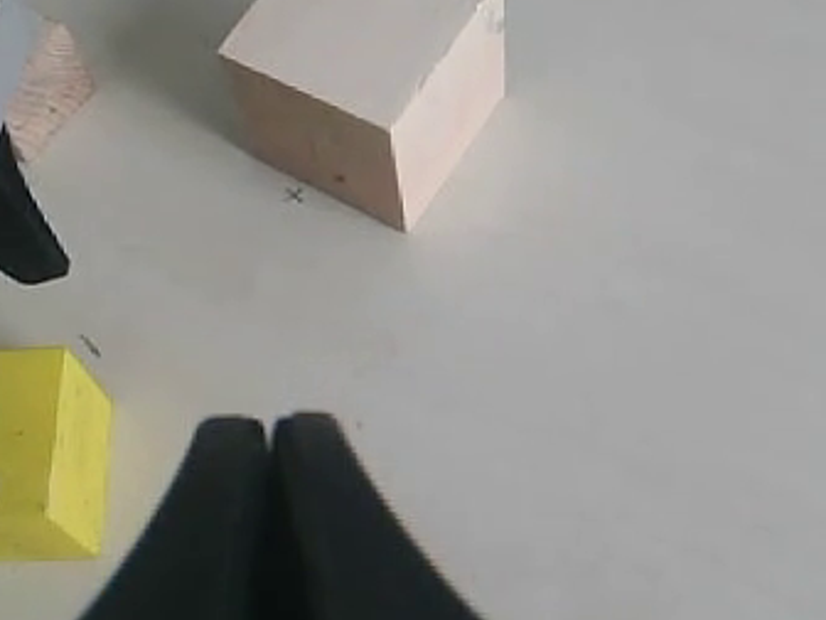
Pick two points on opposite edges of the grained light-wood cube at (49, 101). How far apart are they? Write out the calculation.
Physical size ≈ 6.1 cm
Edges: (27, 163), (73, 38)
Apparent size = √((73 - 27)² + (163 - 38)²) = 133 px
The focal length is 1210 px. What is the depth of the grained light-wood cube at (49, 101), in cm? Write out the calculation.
Distance = focal length × physical size / apparent size = 1210 × 6.1 / 133 = 55.5 cm
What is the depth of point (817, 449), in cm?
42.6
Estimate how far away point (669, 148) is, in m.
0.50
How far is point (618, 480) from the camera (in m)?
0.43
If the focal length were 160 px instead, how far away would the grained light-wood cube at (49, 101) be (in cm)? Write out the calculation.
Distance = focal length × physical size / apparent size = 160 × 6.1 / 133 = 7.3 cm
